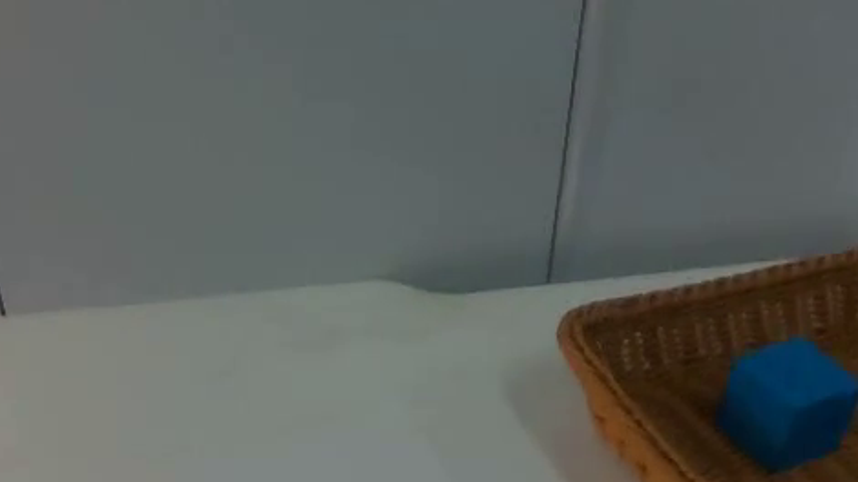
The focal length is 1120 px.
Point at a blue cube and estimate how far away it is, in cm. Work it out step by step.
Pixel: (791, 400)
Endpoints: (735, 364), (838, 442)
Size in pixels = √((838 - 735)² + (442 - 364)²) = 129 px
Actual size ≈ 7.5 cm
Distance = focal length × actual size / size in pixels = 1120 × 7.5 / 129 = 65.1 cm
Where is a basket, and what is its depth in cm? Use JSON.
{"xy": [652, 355], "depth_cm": 68.5}
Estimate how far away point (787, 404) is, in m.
0.600
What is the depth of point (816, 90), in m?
0.786
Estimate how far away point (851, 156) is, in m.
0.827
